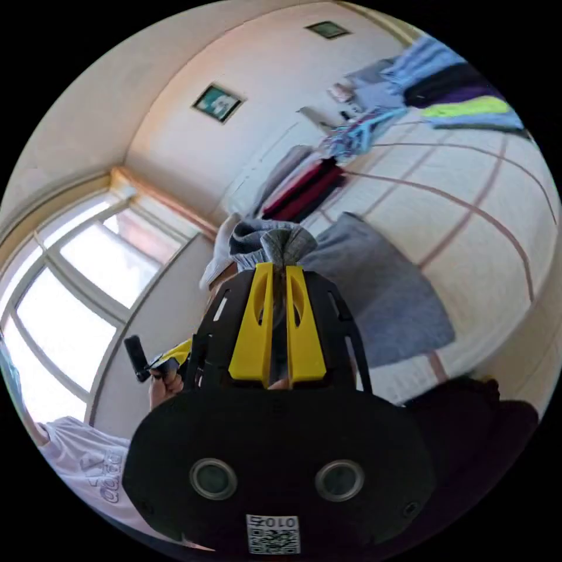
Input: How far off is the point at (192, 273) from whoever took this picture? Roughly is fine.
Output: 159 cm.
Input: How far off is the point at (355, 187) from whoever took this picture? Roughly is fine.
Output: 44 cm.
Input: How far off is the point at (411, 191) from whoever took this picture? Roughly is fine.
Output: 25 cm.
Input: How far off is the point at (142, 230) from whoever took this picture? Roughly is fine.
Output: 172 cm.
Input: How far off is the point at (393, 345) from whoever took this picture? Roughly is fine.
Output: 18 cm.
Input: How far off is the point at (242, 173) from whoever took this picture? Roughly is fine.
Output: 178 cm.
